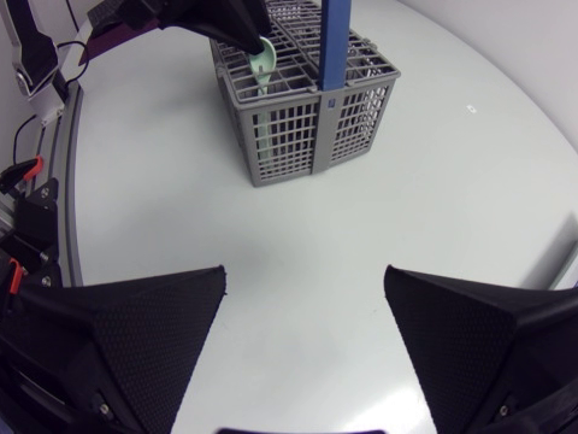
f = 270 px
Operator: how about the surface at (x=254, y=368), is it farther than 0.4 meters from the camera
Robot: No.
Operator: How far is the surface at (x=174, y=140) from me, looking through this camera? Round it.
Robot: Somewhere near 0.33 meters.
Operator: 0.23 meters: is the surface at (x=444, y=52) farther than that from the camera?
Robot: Yes.
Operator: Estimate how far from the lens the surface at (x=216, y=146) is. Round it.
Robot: 0.32 meters, roughly.
